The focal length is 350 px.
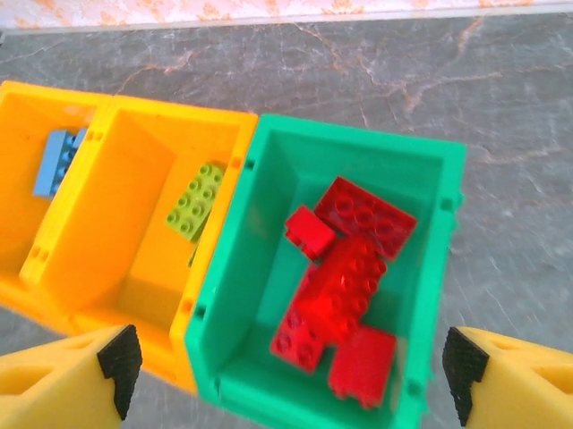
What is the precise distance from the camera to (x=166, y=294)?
28.3cm

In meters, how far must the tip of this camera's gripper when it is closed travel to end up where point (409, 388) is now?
0.09

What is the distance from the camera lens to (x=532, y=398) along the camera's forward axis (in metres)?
0.06

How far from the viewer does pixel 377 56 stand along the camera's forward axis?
0.30 m

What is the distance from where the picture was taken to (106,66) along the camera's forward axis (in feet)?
1.26

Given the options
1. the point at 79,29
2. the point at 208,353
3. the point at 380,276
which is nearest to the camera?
the point at 208,353

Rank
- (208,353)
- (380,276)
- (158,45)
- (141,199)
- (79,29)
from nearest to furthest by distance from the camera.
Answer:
(208,353) → (380,276) → (141,199) → (158,45) → (79,29)

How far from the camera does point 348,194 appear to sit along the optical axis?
0.24m

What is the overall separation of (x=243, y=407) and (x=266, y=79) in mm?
268

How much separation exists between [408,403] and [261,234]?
5.02 inches

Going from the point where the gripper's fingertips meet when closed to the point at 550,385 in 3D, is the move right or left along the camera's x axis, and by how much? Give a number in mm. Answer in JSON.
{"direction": "right", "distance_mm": 46}

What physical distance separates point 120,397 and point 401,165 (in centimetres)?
17.4

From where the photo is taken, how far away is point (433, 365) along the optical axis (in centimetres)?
22.5

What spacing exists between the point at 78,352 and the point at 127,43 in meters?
0.41

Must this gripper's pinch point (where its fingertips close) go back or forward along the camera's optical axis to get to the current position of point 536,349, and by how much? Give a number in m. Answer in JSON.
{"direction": "back", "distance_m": 0.018}

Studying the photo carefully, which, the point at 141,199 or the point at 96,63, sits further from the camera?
the point at 96,63

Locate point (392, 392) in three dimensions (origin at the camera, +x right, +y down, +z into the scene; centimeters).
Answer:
(5.3, 9.4, 17.9)

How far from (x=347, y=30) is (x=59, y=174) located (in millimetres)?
293

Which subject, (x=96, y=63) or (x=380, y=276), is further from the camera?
(x=96, y=63)

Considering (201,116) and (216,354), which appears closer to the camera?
(216,354)

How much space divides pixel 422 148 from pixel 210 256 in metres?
0.13

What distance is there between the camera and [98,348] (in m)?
0.08

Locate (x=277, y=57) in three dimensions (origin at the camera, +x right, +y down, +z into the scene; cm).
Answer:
(-1.2, -14.6, 32.9)

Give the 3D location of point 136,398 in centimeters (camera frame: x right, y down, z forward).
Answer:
(-11.9, 14.4, 26.8)

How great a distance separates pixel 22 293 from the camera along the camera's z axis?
0.27m

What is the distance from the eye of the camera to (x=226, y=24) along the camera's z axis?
364 mm

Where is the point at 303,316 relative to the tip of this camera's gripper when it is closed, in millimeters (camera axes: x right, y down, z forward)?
(8, 32, 128)
